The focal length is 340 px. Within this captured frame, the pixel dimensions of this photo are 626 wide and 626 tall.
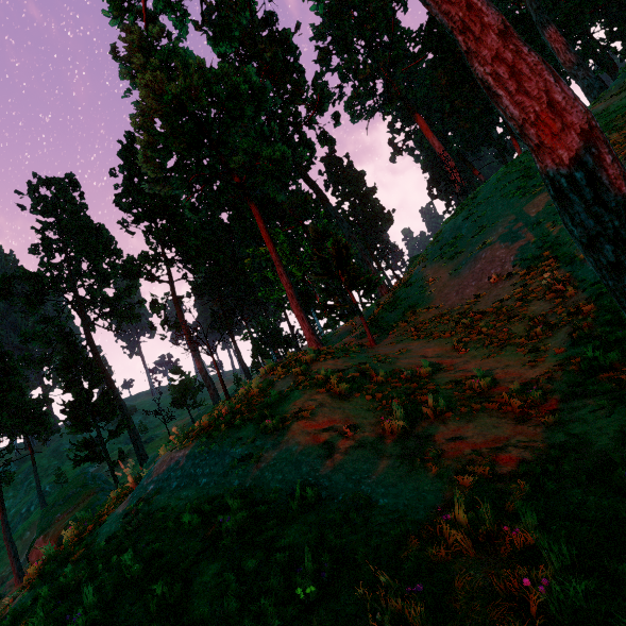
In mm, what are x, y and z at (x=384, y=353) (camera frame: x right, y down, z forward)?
(2639, 1508, 12759)

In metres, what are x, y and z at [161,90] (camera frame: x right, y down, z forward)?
(-7.92, -11.55, 17.35)

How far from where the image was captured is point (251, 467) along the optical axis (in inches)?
262

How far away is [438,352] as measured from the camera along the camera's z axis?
11.7 m

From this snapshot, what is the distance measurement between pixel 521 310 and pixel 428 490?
9.03m

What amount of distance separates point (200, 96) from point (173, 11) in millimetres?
7199

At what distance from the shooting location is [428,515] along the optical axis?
4.49 m

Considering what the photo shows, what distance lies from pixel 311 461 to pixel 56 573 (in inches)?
248

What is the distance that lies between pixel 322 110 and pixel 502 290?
2729cm

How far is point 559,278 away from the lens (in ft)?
38.9

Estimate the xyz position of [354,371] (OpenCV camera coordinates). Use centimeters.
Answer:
(126, 179, 1048)

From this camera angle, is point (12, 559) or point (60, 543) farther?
point (12, 559)

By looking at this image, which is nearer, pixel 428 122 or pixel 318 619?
pixel 318 619

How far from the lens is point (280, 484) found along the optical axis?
6.02 meters

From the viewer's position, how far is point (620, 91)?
2033 centimetres

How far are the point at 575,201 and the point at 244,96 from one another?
18.7 metres

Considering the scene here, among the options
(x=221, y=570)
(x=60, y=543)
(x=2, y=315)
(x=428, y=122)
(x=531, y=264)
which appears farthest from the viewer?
(x=2, y=315)

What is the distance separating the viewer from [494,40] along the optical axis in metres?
3.70

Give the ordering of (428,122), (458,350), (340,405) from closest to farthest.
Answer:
(340,405) → (458,350) → (428,122)

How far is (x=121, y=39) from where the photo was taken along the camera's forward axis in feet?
61.5

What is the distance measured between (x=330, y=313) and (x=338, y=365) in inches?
123

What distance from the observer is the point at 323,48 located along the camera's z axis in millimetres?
38769
